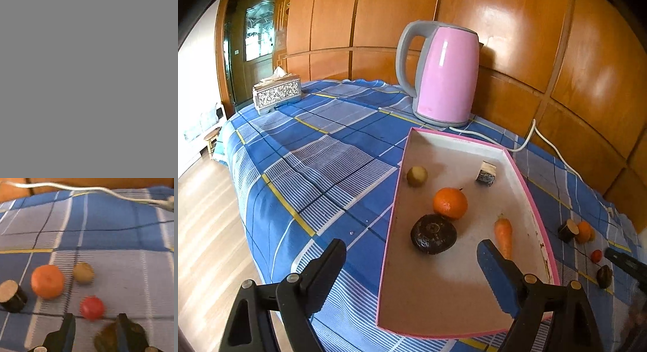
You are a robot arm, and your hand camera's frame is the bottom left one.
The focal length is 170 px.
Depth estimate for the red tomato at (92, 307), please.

170 mm

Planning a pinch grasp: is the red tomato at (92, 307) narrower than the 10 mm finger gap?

no

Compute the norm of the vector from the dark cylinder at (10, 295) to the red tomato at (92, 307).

95 mm

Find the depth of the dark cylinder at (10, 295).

181 mm

